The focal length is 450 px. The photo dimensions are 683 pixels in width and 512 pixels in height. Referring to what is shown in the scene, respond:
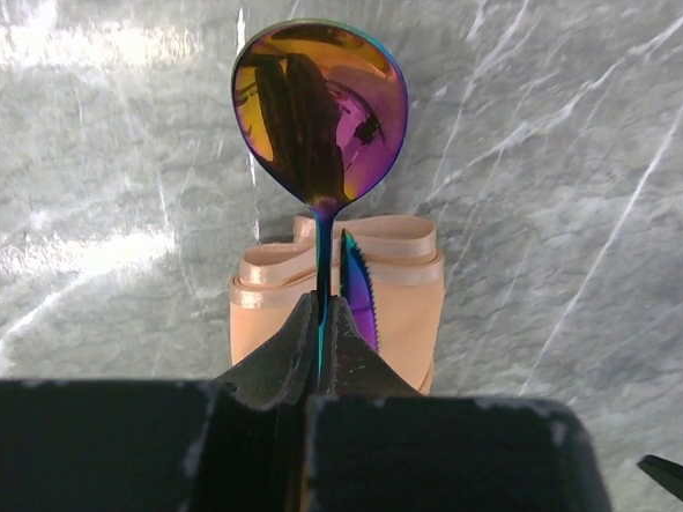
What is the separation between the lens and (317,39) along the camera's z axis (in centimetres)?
10.7

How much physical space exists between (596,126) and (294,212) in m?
0.143

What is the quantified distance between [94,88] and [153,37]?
0.028m

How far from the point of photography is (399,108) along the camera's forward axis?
0.114m

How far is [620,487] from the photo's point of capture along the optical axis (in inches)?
12.04

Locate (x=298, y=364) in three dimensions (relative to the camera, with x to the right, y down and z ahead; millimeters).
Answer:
(-8, 21, 87)

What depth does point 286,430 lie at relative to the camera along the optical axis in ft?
0.167

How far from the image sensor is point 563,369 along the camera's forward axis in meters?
0.255

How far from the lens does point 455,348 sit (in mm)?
234

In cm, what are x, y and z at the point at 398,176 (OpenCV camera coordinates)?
(2.4, -3.4, 19.4)

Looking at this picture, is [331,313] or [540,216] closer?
[331,313]

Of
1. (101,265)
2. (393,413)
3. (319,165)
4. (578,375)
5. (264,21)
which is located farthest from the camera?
(578,375)

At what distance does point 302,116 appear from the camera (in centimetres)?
11.4

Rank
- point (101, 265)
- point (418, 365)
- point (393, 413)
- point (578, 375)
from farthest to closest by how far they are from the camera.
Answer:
point (578, 375)
point (418, 365)
point (101, 265)
point (393, 413)

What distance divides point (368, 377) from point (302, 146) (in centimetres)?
6.3

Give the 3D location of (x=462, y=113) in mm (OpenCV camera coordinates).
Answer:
(51, -60, 189)

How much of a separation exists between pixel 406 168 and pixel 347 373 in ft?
0.421

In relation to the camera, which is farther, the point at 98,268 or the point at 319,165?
the point at 98,268

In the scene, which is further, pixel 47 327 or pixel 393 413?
pixel 47 327

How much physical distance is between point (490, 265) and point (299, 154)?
135 millimetres

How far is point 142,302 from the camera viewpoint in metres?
0.192

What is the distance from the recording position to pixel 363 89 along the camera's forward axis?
0.112 meters

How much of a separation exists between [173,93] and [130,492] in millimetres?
163
